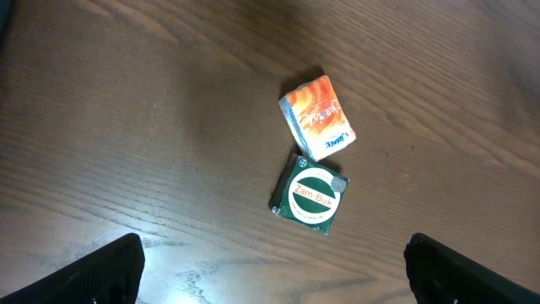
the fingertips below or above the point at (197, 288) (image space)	above
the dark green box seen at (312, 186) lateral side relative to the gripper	right
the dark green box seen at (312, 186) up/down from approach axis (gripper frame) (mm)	down 78
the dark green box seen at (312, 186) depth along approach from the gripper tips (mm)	161
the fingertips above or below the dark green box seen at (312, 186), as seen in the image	below
